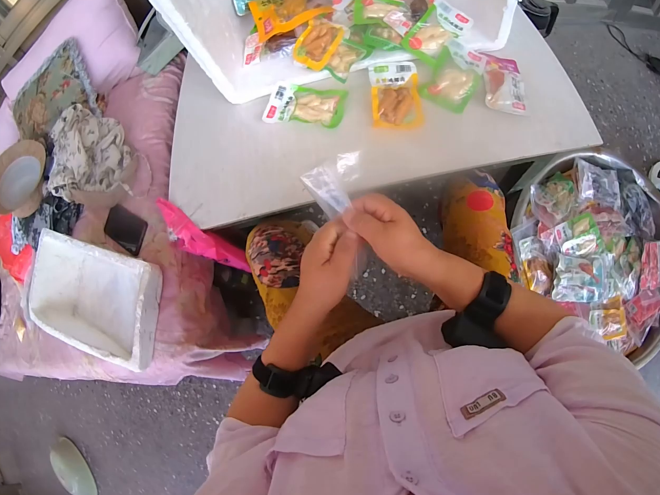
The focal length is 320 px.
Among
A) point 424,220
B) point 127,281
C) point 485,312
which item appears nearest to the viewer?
point 485,312

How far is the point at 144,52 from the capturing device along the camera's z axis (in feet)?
2.25

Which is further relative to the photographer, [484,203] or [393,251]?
[484,203]

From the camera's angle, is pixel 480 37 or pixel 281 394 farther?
pixel 480 37

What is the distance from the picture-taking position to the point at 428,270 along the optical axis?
31.3 cm

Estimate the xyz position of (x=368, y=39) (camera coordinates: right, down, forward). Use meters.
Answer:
(0.057, -0.349, 0.458)

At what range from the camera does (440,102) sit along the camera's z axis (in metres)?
0.46

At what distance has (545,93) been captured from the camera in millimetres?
423

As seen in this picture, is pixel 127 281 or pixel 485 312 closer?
pixel 485 312

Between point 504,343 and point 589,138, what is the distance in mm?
394

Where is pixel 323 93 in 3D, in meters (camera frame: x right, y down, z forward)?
(-0.015, -0.260, 0.504)

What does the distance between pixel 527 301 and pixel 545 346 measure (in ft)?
0.18

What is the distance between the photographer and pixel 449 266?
309 millimetres

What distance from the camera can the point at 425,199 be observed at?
89.8 centimetres

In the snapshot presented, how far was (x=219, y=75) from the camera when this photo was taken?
45.4 centimetres

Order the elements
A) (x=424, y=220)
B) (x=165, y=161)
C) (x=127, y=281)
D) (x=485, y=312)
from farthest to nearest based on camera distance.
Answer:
1. (x=424, y=220)
2. (x=165, y=161)
3. (x=127, y=281)
4. (x=485, y=312)

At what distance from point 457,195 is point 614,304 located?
634mm

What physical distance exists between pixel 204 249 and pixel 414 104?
42.6cm

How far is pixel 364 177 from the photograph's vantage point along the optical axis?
1.527ft

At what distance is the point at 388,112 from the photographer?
46.9 centimetres

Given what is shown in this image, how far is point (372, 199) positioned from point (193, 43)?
14.13 inches

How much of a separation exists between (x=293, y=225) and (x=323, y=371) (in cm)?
28.6

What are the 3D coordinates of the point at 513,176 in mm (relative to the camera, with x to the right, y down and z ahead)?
(430, -165, 657)
